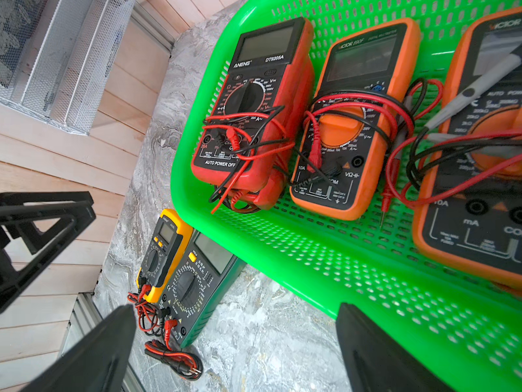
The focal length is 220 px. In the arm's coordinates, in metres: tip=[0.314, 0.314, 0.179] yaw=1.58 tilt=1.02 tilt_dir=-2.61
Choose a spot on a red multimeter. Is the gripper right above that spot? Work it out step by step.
Red multimeter: pixel (268, 80)
Spot straight below the gripper: (303, 307)
Gap right in the picture ~ -0.016 m
Gap up in the picture ~ 0.189 m
Picture right, in the arm's axes = (cos(yaw), sin(yaw)) = (cos(1.58), sin(1.58)) = (-0.009, 1.000)
Picture up, in the arm's axes = (-sin(yaw), cos(yaw)) = (-1.000, -0.009)
Move = gap right * picture right + gap up * picture up = -0.016 * (-0.009, 1.000) + 0.189 * (-1.000, -0.009) = (-0.189, -0.018) m
Goal = tip + move = (0.314, 0.314) + (-0.189, -0.018) = (0.125, 0.296) m
Length of the move = sqrt((-0.189)**2 + (-0.018)**2) = 0.190 m
Lined up (within 0.02 m)? 0.190 >= 0.02, so no
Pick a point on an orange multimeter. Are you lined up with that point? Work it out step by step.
Orange multimeter: pixel (371, 60)
Spot straight below the gripper: (303, 307)
Gap right in the picture ~ 0.068 m
Gap up in the picture ~ 0.194 m
Picture right, in the arm's axes = (cos(yaw), sin(yaw)) = (cos(1.58), sin(1.58)) = (-0.009, 1.000)
Picture up, in the arm's axes = (-sin(yaw), cos(yaw)) = (-1.000, -0.009)
Move = gap right * picture right + gap up * picture up = 0.068 * (-0.009, 1.000) + 0.194 * (-1.000, -0.009) = (-0.195, 0.066) m
Goal = tip + move = (0.314, 0.314) + (-0.195, 0.066) = (0.119, 0.380) m
Length of the move = sqrt((-0.195)**2 + 0.066**2) = 0.206 m
Lined up (within 0.02 m)? 0.206 >= 0.02, so no
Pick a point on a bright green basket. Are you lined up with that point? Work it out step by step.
Bright green basket: pixel (483, 336)
Spot straight below the gripper: (303, 307)
Gap right in the picture ~ 0.084 m
Gap up in the picture ~ -0.011 m
Picture right, in the arm's axes = (cos(yaw), sin(yaw)) = (cos(1.58), sin(1.58)) = (-0.009, 1.000)
Picture up, in the arm's axes = (-sin(yaw), cos(yaw)) = (-1.000, -0.009)
Move = gap right * picture right + gap up * picture up = 0.084 * (-0.009, 1.000) + (-0.011) * (-1.000, -0.009) = (0.010, 0.084) m
Goal = tip + move = (0.314, 0.314) + (0.010, 0.084) = (0.324, 0.398) m
Length of the move = sqrt(0.010**2 + 0.084**2) = 0.085 m
Lined up (within 0.02 m)? 0.085 >= 0.02, so no
